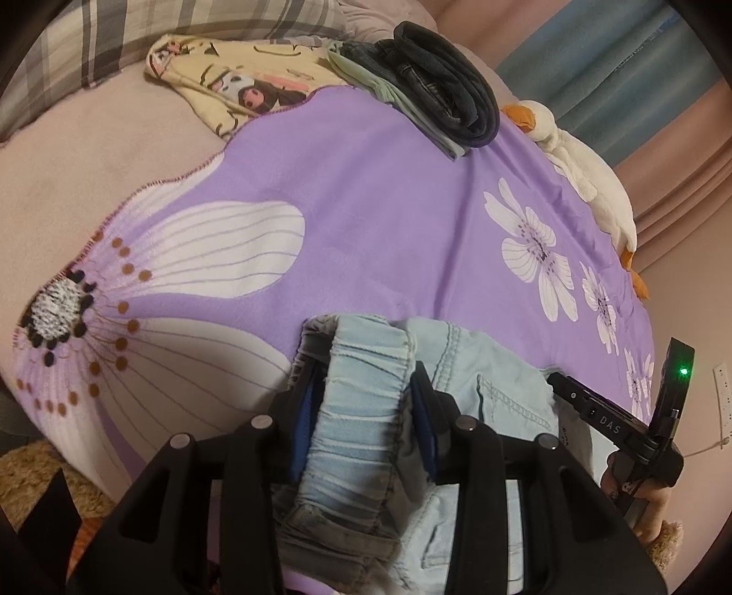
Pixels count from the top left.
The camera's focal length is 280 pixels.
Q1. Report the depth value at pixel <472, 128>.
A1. 29.9cm.

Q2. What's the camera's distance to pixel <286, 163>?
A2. 15.7cm.

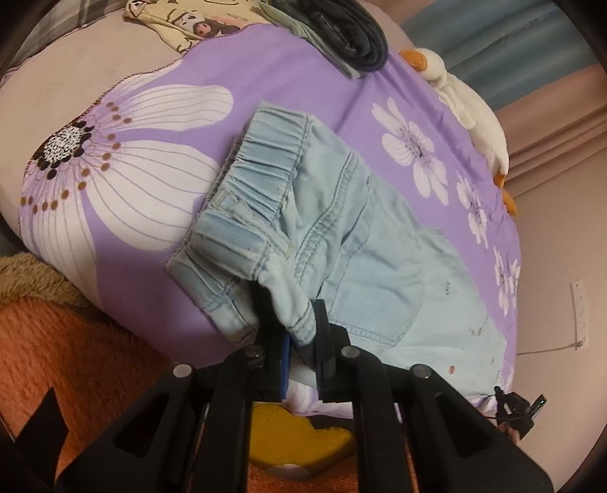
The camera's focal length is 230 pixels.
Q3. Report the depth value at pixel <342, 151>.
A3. 15.1cm.

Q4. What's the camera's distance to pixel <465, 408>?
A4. 4.3cm.

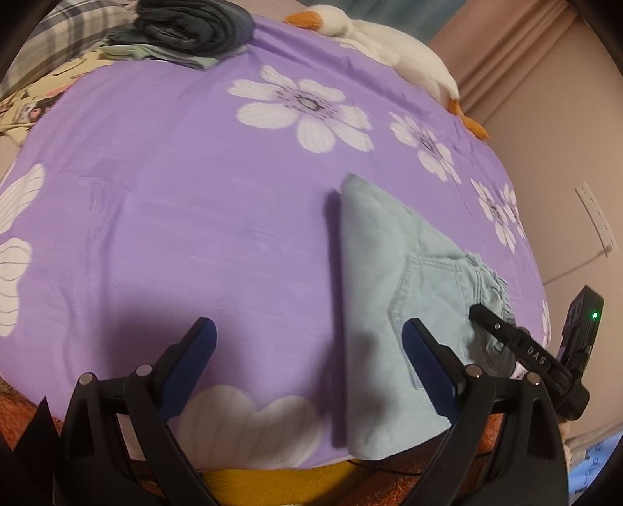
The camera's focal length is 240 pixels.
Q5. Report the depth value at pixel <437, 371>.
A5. 7.4cm.

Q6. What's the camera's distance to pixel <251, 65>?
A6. 30.8cm.

